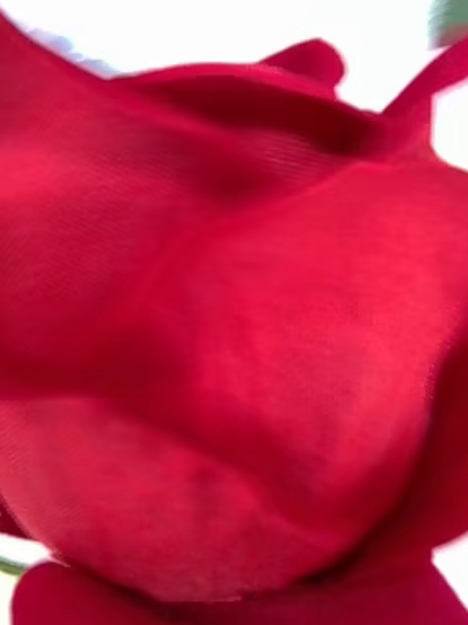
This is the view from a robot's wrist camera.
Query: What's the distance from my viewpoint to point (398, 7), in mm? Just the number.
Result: 228
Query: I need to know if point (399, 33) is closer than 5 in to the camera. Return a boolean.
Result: false
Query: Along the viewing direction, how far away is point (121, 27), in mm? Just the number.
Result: 234
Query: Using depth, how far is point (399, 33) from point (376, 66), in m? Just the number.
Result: 0.014
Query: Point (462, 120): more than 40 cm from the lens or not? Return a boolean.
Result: false
